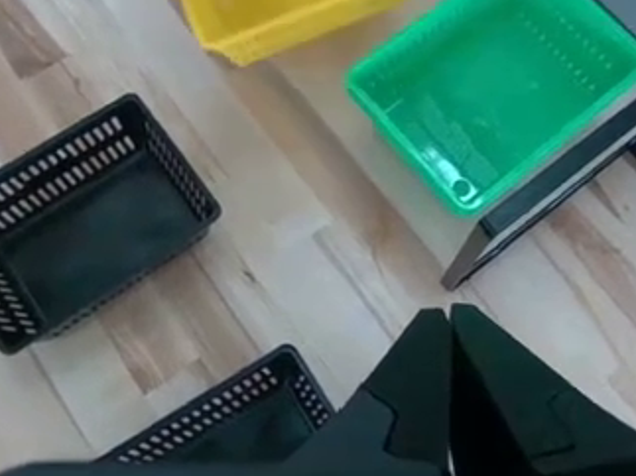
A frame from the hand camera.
please estimate depth for the surface at (505, 355)
Measure in inches. Tell me briefly.
Answer: 3 in or so.
The surface at (381, 252) is how far from the camera (inches)? Answer in a sentence.
Answer: Its depth is about 19 in.
Report the depth value at the surface at (207, 238). Measure in inches. Answer in a sentence.
Answer: I'd say 19 in.
Camera-to-surface at (62, 42) range (inches)? Tell me briefly.
Answer: About 21 in from the camera.
Along the optical axis, what's the offset from the surface at (544, 433) to the surface at (83, 439) (inches)? Tell me briefly.
Answer: Approximately 15 in.
Is the surface at (16, 333) more distant from the camera than 10 in? Yes or no?
Answer: yes
The surface at (16, 333) and the surface at (381, 252): distance (inches)? Tell me briefly.
Answer: Best guess: 10 in.
